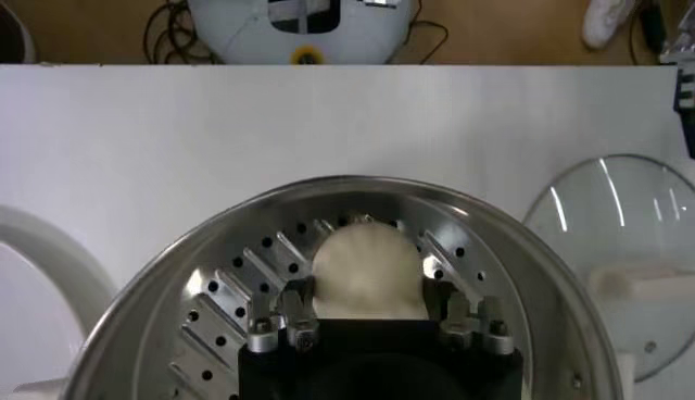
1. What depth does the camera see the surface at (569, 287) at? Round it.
approximately 19 cm
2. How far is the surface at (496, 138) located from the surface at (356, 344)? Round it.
approximately 35 cm
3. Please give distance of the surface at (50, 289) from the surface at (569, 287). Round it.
approximately 42 cm
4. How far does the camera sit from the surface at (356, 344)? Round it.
approximately 15 cm
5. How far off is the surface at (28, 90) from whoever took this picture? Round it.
approximately 34 cm
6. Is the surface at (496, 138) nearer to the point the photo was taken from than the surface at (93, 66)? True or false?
false
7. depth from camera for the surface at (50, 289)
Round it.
approximately 33 cm
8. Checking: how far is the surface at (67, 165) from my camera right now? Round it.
approximately 35 cm
